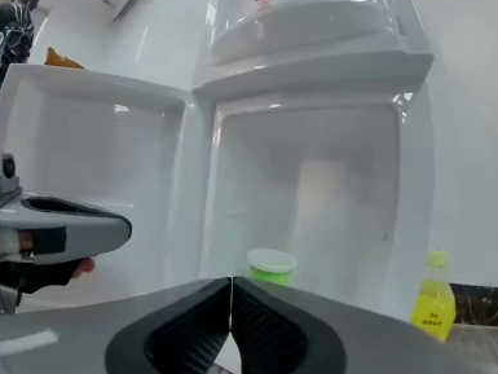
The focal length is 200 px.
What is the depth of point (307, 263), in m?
0.331
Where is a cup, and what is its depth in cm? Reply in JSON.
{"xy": [272, 268], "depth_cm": 23.7}
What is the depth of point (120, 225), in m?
0.144
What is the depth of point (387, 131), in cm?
17.7
